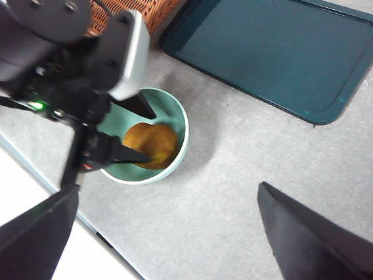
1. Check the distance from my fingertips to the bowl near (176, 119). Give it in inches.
9.8 inches
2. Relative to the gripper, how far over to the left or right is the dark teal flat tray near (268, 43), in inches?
5.3 inches right
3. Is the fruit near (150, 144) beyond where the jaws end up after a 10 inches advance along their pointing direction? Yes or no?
no
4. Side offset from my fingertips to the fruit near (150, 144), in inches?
0.8 inches left
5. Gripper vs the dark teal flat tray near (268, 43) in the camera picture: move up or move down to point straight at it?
up
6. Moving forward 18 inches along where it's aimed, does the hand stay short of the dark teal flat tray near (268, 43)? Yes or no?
no
